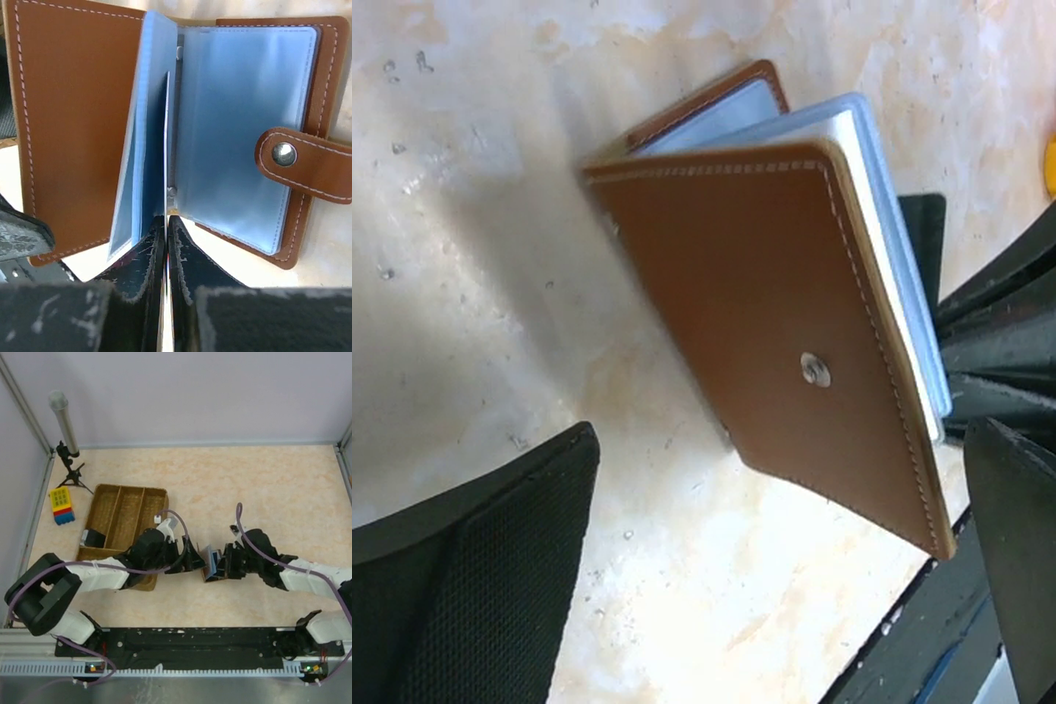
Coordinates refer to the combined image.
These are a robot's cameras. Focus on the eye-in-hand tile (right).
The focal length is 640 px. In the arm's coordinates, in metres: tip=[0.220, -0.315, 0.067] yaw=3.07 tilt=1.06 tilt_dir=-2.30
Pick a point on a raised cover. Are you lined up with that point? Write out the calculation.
Raised cover: at (769, 308)
Spot straight below the gripper: (648, 405)
Error right in the image ≈ -0.006 m, ignoring height (the point only appears right of the landing spot because of the viewpoint)
Error up in the image ≈ 0.030 m
Image right, in the arm's axes = (cos(yaw), sin(yaw)) = (cos(3.07), sin(3.07)) = (-0.997, 0.072)
Image up, in the arm's axes = (-sin(yaw), cos(yaw)) = (-0.072, -0.997)
Move = error right × image right + error up × image up = -0.006 × (-0.997, 0.072) + 0.030 × (-0.072, -0.997) = (0.004, -0.030) m
New position = tip + move = (0.220, -0.315) + (0.004, -0.030) = (0.224, -0.345) m
Distance to move = √(0.004² + (-0.030)²) = 0.030 m
Lined up (within 0.02 m)? 0.030 ≥ 0.02, so no
